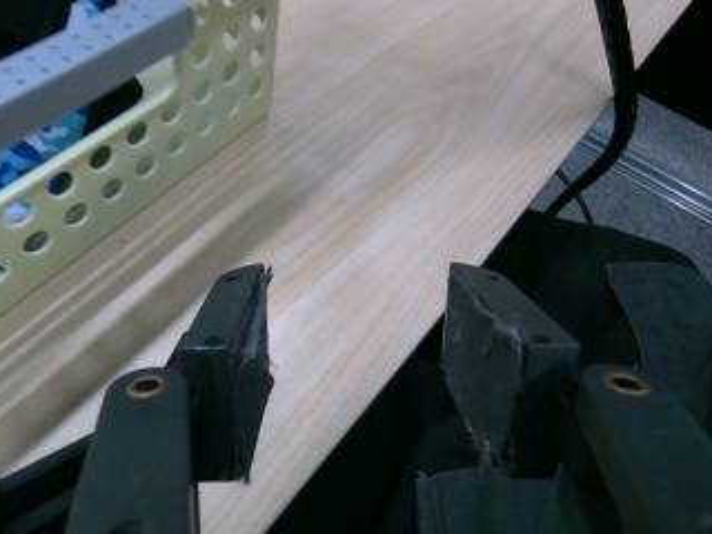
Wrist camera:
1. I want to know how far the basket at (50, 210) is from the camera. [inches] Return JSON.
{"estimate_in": 5.6}
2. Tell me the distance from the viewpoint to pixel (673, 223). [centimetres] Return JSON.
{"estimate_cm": 108.7}
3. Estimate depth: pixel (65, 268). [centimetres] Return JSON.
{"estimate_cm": 16.4}
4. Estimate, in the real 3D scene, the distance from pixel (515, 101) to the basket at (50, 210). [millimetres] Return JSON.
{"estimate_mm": 225}
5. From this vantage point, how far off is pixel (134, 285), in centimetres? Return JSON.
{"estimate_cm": 16.6}
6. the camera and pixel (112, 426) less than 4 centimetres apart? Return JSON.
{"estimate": false}
